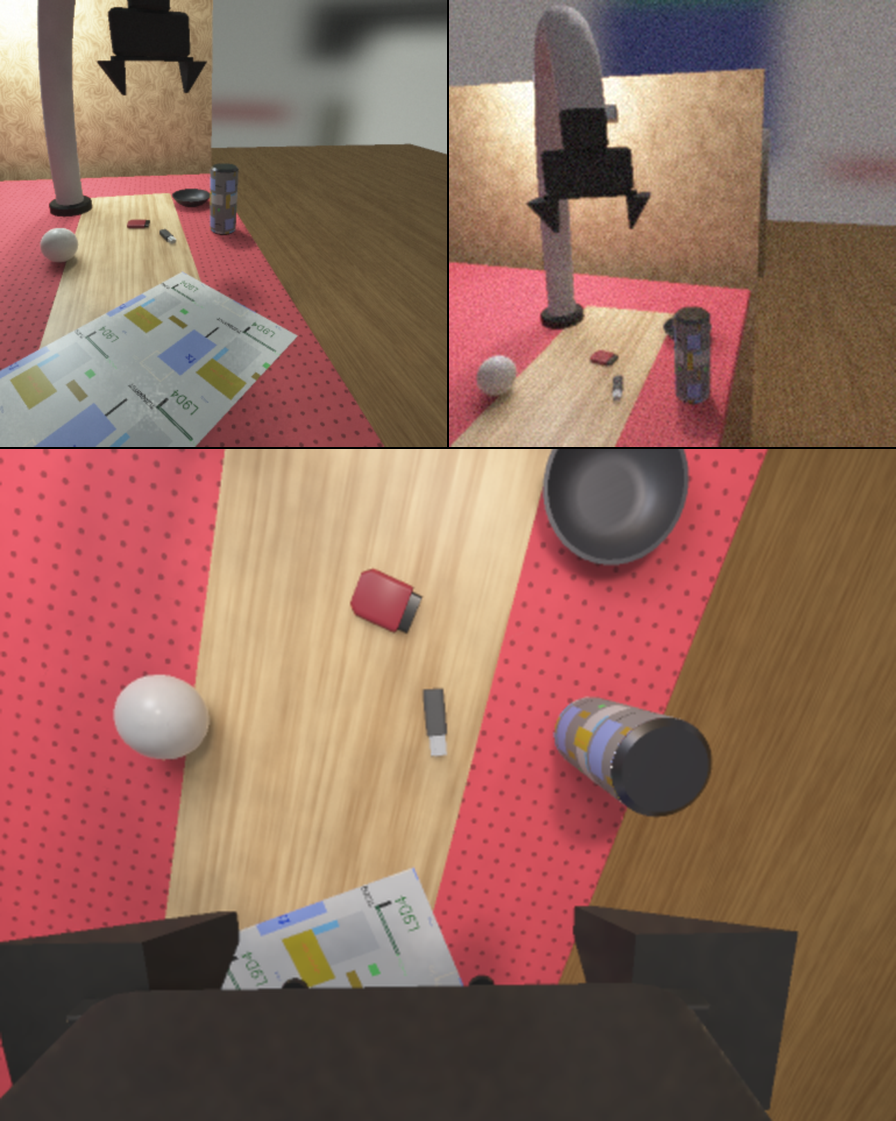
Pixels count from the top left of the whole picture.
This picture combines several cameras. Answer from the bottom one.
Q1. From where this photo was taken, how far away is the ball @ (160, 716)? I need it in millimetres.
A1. Approx. 335 mm.

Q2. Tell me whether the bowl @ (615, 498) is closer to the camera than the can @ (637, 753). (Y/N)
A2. N.

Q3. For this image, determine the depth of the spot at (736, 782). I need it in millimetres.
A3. Approx. 1249 mm.

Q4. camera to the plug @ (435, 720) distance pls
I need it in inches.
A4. Approx. 15 in.

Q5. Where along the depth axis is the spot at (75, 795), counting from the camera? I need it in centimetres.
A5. Approx. 40 cm.

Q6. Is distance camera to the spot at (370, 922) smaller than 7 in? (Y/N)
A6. N.

